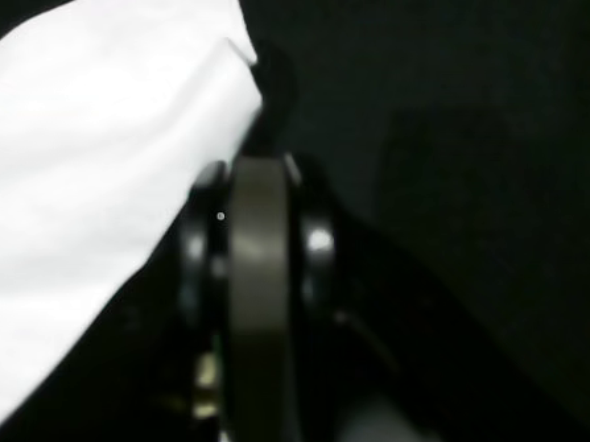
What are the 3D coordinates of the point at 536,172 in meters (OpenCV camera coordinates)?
(0.065, -0.013, 0.197)

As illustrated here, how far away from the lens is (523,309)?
19.2 centimetres

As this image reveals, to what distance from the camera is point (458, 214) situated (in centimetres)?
20.0

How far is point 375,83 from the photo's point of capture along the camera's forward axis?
0.209m

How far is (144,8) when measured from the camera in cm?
22.3

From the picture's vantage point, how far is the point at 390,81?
20.9 cm

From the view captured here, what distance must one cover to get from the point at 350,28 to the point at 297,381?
14.9cm

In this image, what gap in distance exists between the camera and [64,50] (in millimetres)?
228

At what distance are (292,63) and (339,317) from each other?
0.487 feet

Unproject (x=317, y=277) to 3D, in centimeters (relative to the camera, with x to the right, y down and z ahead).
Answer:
(0.2, 0.6, 8.2)

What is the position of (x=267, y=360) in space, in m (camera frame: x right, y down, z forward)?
(-0.003, 0.016, 0.084)

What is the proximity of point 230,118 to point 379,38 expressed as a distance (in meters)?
0.049

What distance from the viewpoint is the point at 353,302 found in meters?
0.078

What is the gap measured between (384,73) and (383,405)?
0.150 m

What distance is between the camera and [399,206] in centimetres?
20.3

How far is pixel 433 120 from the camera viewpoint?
20.5 cm
